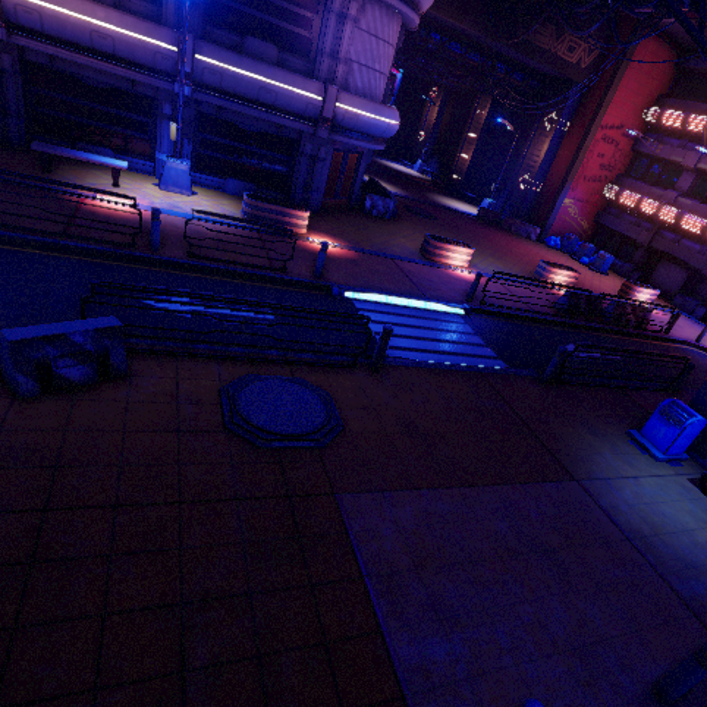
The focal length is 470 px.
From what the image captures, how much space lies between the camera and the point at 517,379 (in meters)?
12.0

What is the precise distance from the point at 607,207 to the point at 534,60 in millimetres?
10703

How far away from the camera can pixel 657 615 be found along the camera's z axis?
6214mm

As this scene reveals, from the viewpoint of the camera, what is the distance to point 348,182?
22819 millimetres

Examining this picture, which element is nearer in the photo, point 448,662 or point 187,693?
point 187,693

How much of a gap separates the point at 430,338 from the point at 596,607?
827 centimetres

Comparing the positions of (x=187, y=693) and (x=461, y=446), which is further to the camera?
(x=461, y=446)

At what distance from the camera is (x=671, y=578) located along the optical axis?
6.94 meters

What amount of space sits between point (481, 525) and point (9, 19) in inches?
736

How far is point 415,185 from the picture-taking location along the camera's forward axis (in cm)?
3835

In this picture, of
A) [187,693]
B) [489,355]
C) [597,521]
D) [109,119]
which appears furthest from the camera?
[109,119]

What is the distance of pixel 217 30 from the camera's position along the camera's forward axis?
1709 centimetres

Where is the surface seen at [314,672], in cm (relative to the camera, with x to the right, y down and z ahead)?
(-38, 325, 455)

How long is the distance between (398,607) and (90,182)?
16.1 metres

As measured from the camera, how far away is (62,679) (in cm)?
406

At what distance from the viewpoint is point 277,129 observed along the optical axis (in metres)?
19.2

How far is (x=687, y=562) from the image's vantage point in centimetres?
737

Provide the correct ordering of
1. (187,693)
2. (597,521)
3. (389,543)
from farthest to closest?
1. (597,521)
2. (389,543)
3. (187,693)

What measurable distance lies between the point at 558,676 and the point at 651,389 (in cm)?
1149

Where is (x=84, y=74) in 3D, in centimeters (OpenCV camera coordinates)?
(-864, -897, 1684)

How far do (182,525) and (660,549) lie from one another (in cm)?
772

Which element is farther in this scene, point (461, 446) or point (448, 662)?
point (461, 446)

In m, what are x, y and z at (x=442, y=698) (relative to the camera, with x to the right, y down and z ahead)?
(0.94, 3.63, 4.58)
